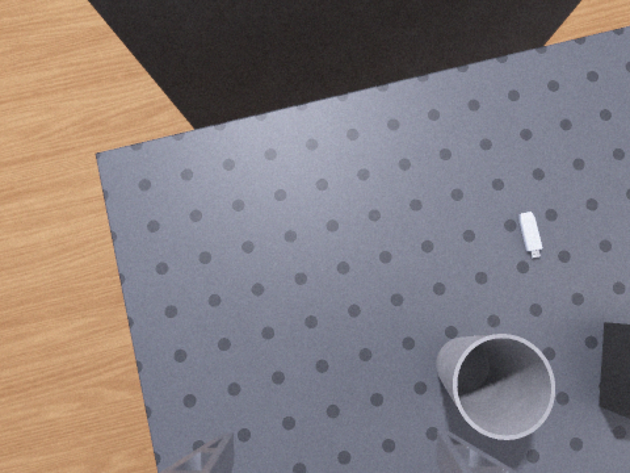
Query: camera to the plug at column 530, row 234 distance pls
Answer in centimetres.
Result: 44.0 centimetres.
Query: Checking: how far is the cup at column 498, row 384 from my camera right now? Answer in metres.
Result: 0.404 metres.
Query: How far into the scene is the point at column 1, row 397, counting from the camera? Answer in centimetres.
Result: 138.9 centimetres.
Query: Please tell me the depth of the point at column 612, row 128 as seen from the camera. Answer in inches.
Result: 18.0 inches.
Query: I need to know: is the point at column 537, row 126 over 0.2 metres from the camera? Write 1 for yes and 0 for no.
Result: 1
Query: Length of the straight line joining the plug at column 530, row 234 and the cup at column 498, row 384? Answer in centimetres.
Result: 14.2 centimetres.
